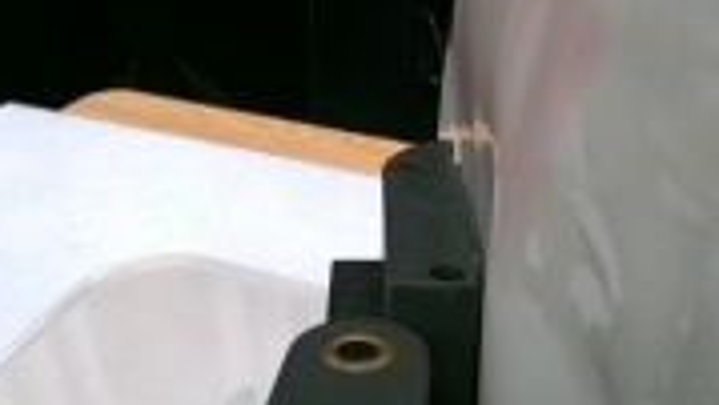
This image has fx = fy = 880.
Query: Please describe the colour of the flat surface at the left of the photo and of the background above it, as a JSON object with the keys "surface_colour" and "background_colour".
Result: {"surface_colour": "white", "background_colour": "black"}
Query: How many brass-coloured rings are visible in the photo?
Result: There is one brass-coloured ring visible.
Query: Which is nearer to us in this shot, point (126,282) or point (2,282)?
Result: point (126,282)
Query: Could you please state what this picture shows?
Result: The picture shows a close view of dark gripper parts beside a large, blurry, greyish-white object with faint reddish patches, with a white surface, a wood-coloured edge and a translucent item to the left, against a dark background.
